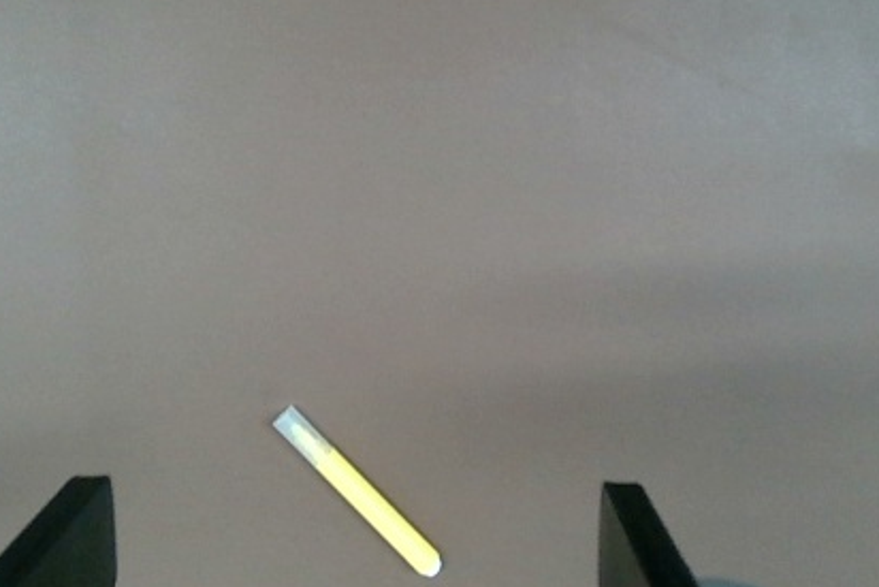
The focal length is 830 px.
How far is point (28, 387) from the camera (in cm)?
46.5
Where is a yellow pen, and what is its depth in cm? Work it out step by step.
Pixel: (355, 489)
Edge pixels: (281, 414), (439, 573)
Size in pixels = √((439 - 281)² + (573 - 414)²) = 224 px
Physical size ≈ 13.5 cm
Depth = focal length × physical size / size in pixels = 830 × 13.5 / 224 = 50.0 cm
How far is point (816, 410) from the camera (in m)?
0.52
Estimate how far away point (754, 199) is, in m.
0.51
